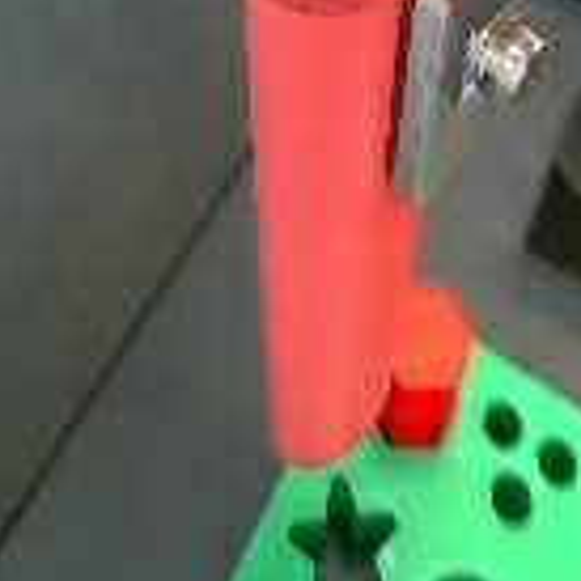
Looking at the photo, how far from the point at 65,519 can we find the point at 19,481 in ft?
0.108

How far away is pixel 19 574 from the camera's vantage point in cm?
39.6

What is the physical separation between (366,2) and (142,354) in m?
0.354

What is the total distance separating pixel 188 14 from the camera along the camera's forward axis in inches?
18.93

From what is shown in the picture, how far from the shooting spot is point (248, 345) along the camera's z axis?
0.453 metres

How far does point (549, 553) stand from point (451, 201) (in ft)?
0.713

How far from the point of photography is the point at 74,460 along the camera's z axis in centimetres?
42.3

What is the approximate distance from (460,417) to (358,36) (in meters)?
0.274

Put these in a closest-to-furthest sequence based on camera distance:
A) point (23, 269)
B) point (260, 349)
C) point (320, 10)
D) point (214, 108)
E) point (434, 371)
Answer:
point (320, 10) → point (434, 371) → point (23, 269) → point (260, 349) → point (214, 108)

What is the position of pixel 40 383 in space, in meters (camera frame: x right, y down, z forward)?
(-0.153, 0.042, 0.416)

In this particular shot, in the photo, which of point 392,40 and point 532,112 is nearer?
point 392,40

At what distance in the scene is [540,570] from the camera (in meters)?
0.338

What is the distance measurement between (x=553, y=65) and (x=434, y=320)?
1.004 ft

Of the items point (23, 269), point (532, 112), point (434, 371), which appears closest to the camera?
point (434, 371)

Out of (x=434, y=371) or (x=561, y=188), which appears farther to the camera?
(x=561, y=188)

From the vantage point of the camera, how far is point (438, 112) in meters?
0.134

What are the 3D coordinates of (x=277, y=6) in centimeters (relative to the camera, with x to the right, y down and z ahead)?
(-0.2, -4.1, 12.7)

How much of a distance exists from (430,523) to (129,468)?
0.611 ft

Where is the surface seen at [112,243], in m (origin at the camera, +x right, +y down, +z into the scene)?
(-0.118, -0.024, 0.444)

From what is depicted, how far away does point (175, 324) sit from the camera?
46.0 centimetres

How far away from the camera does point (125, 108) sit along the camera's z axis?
450mm

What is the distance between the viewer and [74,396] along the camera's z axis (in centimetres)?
43.0

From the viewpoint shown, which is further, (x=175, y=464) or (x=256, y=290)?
(x=256, y=290)
